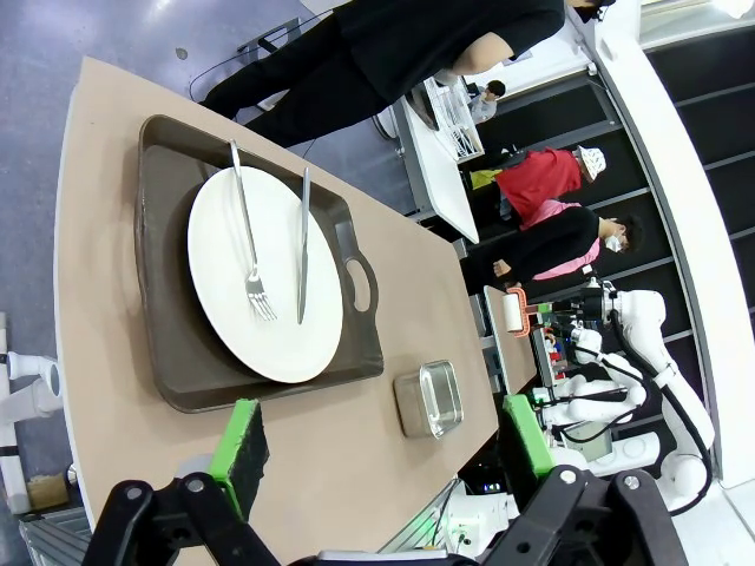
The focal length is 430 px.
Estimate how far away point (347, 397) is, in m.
0.571
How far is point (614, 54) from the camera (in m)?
3.580
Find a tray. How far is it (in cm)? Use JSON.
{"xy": [201, 376], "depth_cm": 36.8}
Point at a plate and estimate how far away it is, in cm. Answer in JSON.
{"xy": [287, 350], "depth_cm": 46.5}
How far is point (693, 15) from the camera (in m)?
2.955
